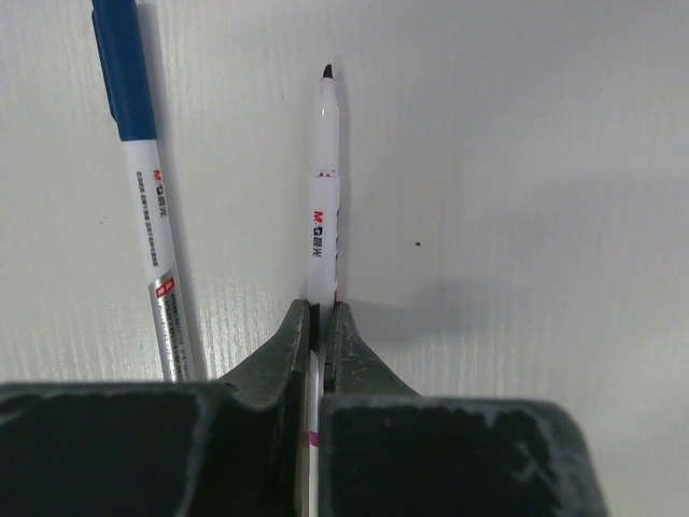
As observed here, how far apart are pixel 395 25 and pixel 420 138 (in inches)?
1.38

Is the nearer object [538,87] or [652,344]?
[538,87]

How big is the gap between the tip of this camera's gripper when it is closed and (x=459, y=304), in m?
0.04

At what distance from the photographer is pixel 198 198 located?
14.3 cm

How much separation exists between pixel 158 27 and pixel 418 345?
0.14 meters

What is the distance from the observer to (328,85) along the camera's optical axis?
131 millimetres

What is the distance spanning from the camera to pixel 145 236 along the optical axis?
0.14m

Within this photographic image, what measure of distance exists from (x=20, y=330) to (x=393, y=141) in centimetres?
15.2

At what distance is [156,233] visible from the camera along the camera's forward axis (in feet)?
0.46

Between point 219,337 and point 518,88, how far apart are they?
133 mm

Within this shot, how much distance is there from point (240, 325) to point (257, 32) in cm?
9.8

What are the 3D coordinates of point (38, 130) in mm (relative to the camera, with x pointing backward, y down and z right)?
(-137, -43, -101)

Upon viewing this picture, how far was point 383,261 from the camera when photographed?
5.83 inches

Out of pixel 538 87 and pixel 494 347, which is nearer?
pixel 538 87

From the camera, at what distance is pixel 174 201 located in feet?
0.47

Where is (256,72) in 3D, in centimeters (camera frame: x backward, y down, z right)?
(-13.3, -6.0, -2.7)

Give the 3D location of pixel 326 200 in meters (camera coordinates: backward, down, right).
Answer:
(-0.137, -0.020, -0.005)

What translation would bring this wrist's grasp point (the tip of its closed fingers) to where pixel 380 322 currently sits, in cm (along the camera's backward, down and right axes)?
(-0.4, 0.4, 1.2)

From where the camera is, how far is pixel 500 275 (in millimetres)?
149

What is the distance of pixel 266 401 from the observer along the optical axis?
0.07m

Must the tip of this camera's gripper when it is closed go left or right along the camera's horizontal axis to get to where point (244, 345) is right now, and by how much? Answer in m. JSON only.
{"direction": "left", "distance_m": 0.038}

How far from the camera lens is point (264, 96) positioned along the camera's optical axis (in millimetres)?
135

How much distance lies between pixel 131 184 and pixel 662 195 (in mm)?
178

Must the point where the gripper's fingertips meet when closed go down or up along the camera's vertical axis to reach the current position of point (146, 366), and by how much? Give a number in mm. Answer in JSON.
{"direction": "down", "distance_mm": 21}
